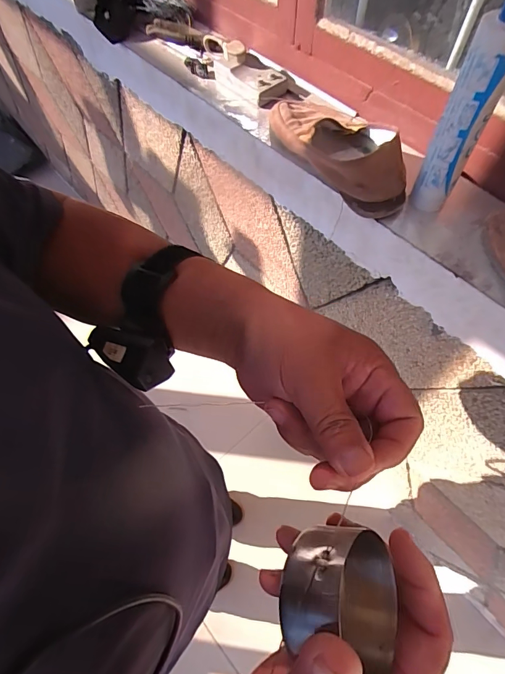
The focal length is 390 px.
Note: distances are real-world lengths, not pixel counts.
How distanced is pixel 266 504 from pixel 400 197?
1.037 m

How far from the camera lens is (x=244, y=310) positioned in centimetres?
25.5

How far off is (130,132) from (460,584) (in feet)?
4.877

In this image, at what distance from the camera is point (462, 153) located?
426 mm

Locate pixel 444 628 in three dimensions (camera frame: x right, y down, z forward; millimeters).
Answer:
(88, 133, 178)

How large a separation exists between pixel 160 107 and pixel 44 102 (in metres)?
0.951

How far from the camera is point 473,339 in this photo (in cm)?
49.6

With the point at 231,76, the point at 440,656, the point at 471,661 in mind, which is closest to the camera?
the point at 440,656

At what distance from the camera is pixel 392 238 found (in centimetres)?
50.7

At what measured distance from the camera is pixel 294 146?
0.541 meters

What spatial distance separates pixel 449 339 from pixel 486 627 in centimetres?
102.6

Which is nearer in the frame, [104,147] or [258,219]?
[258,219]

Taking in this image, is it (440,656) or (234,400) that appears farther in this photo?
(234,400)

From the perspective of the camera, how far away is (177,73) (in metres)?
0.682

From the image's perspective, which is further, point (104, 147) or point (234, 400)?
point (234, 400)

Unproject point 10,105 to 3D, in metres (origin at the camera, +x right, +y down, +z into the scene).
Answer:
(-1.071, -1.025, 1.725)

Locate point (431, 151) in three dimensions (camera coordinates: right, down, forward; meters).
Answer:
(0.204, -0.210, 0.443)

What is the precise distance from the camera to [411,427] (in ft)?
0.690

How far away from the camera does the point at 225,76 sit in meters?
0.642

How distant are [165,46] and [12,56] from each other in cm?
106.6

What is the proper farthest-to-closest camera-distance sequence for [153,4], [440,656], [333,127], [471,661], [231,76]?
[471,661] → [153,4] → [231,76] → [333,127] → [440,656]

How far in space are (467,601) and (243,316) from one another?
1.286 metres

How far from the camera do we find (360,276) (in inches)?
23.57
